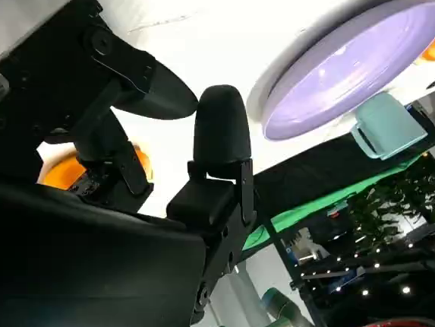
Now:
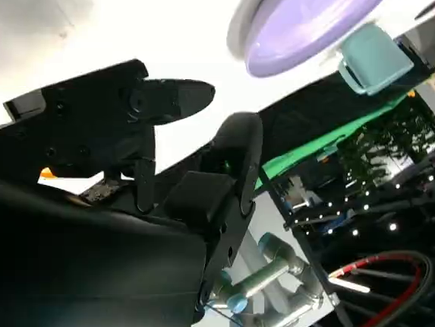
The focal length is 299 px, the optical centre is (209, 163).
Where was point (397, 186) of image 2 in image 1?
[410, 246]
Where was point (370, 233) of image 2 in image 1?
[380, 296]
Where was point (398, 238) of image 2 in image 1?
[411, 303]
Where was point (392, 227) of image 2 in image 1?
[405, 290]
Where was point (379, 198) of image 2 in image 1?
[391, 256]
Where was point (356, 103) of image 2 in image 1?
[368, 162]
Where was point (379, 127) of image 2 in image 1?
[390, 184]
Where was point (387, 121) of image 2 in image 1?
[399, 178]
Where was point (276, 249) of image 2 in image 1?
[281, 308]
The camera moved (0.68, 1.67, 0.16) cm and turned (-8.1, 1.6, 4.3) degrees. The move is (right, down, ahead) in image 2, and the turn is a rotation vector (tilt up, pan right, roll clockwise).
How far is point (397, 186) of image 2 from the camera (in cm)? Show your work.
Same point in image 1: (410, 246)
Lens distortion: small
With the camera's turn undone = (410, 246) rotated by (8.1, -1.6, -4.3) degrees = (397, 187)
Disparity in y = 187 - 186 = 1 px, too small to triangulate
Estimated depth ~ 414.3 cm
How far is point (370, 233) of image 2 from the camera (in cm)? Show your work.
Same point in image 1: (380, 296)
Lens distortion: small
With the camera's turn undone = (380, 296) rotated by (8.1, -1.6, -4.3) degrees = (369, 235)
Disparity in y = 235 - 233 = 2 px, too small to triangulate
Estimated depth ~ 427.3 cm
